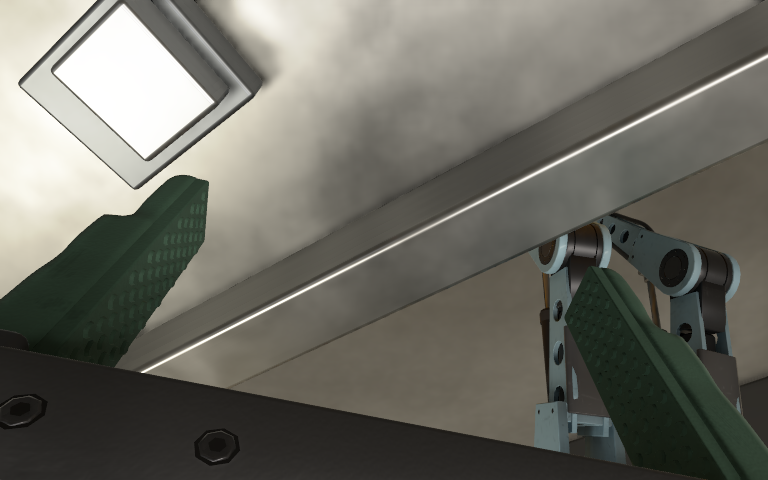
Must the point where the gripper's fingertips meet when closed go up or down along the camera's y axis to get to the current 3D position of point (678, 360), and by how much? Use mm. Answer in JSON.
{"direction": "down", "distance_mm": 23}

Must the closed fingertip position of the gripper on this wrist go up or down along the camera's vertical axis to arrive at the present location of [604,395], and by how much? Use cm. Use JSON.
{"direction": "down", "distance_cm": 3.5}

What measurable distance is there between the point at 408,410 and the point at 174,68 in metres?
1.682

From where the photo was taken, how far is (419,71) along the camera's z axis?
29.1cm

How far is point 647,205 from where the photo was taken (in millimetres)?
1316

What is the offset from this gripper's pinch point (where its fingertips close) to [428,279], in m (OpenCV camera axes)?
(0.023, 0.020, 0.157)

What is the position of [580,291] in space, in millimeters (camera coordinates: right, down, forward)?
(58, 15, 154)

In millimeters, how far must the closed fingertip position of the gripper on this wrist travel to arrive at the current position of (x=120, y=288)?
77

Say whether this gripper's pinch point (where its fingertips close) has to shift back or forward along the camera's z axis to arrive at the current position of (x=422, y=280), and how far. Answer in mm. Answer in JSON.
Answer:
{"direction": "forward", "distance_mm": 157}

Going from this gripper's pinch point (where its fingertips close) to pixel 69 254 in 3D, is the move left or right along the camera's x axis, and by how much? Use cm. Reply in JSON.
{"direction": "left", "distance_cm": 6.5}

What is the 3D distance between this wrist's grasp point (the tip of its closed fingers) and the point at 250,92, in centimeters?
16.5

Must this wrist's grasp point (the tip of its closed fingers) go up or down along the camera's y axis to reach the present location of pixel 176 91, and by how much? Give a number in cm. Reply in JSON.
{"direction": "up", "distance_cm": 7.5}

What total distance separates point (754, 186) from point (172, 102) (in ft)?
4.753

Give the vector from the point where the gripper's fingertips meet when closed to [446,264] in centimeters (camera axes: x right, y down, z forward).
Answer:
(3.3, 1.1, 15.1)

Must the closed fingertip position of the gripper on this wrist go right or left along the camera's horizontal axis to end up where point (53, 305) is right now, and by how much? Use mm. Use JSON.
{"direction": "left", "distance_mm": 59}

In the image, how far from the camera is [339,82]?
295mm

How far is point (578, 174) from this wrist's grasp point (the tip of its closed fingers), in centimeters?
15.7

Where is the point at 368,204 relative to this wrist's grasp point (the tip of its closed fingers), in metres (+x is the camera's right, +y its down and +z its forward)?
(-0.014, -0.027, 0.187)

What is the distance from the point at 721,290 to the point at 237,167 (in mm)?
827

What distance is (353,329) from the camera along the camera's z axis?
1.094 ft
